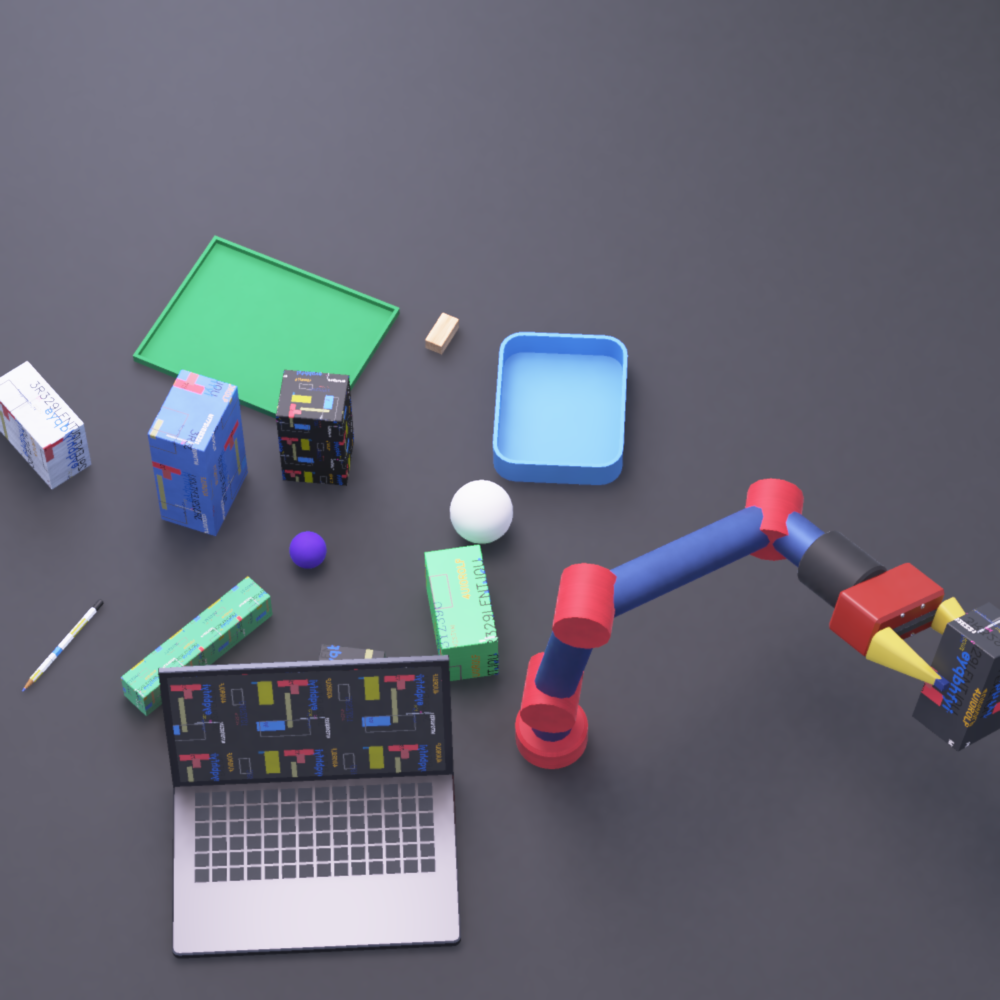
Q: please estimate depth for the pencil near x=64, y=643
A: 3.84 m
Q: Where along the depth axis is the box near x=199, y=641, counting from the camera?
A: 3.80 m
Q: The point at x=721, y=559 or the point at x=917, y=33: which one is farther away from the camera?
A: the point at x=917, y=33
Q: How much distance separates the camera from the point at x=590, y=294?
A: 4.12 m
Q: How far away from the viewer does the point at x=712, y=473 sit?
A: 3.97 m
